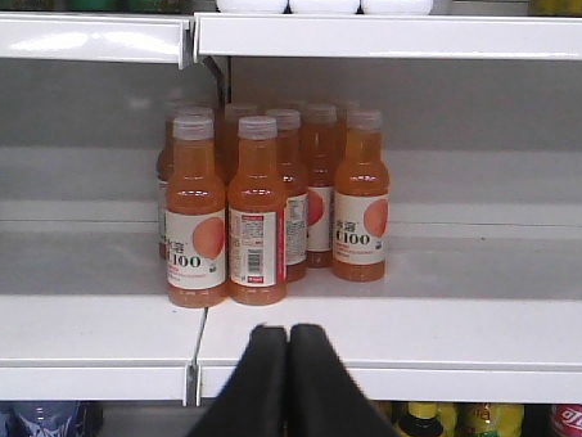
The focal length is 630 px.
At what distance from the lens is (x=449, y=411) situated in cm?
71.2

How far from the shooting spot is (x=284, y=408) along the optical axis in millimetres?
96

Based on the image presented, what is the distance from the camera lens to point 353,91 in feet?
2.754

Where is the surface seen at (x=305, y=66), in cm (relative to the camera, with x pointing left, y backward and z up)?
(-1.8, -82.1, 19.7)

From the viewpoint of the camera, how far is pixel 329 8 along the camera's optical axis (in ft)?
1.801

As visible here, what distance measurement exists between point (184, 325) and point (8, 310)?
18.4cm

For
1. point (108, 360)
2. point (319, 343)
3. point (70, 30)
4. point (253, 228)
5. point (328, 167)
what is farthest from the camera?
point (328, 167)

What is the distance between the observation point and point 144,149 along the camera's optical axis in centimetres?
85.2

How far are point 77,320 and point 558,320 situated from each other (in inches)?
19.13

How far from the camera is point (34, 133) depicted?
840 mm

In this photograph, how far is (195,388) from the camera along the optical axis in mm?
566

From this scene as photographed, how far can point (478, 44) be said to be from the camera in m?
0.473

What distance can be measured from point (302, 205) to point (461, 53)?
0.925 ft

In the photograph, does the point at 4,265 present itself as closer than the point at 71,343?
No

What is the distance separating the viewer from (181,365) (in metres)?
0.565

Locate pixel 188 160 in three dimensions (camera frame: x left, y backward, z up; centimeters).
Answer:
(10.2, -62.9, 5.8)

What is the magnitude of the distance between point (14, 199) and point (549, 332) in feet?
2.235

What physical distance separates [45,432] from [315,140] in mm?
461

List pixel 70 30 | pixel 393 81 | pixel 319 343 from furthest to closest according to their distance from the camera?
1. pixel 393 81
2. pixel 70 30
3. pixel 319 343

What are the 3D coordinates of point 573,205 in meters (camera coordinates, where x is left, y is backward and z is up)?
(-0.388, -0.882, 0.019)

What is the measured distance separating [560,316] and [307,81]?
0.417 metres

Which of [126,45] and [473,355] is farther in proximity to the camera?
[473,355]

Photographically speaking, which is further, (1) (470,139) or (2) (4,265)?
(1) (470,139)
